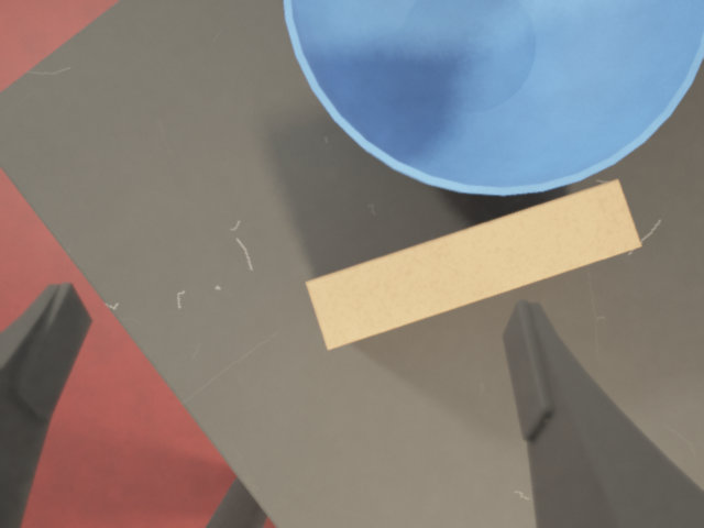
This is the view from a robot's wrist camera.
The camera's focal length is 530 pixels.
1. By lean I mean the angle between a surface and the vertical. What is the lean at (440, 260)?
roughly 90 deg
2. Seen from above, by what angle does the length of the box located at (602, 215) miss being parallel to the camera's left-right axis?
roughly 18 deg
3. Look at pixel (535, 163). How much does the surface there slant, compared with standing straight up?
roughly 34 deg
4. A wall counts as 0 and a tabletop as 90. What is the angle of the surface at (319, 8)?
roughly 32 deg
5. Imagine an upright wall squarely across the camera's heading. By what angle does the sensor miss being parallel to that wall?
roughly 88 deg
